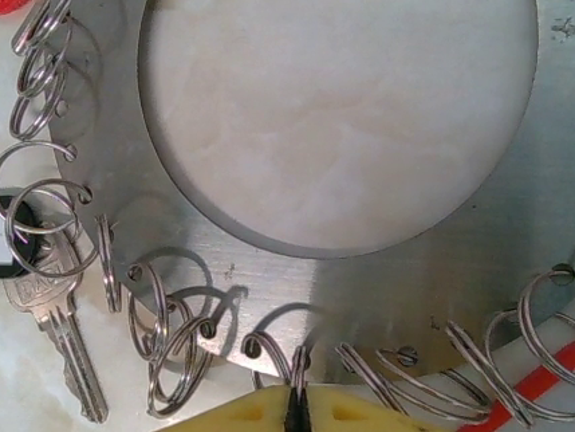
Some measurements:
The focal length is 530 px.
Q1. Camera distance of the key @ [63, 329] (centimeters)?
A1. 13.7

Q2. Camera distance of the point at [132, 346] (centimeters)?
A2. 13.1

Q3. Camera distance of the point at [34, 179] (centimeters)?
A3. 14.0

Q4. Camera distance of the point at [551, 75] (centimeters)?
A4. 10.0

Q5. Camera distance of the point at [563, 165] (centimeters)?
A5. 10.0

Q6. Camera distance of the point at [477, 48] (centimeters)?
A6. 10.4

